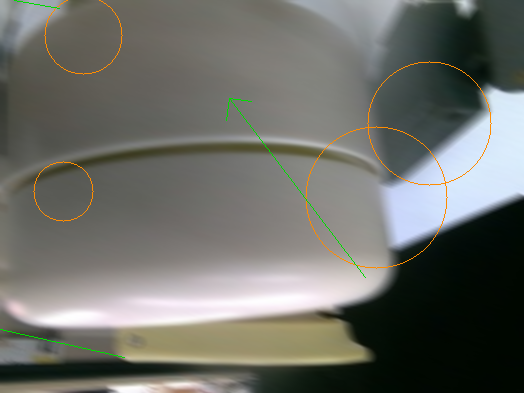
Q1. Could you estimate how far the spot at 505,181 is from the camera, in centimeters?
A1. 33.1 cm

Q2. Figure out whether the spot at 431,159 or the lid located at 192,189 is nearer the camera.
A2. the lid located at 192,189

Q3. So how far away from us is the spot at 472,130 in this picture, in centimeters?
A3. 25.8 cm

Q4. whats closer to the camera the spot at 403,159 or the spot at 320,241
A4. the spot at 320,241

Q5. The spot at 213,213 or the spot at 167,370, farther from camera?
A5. the spot at 167,370

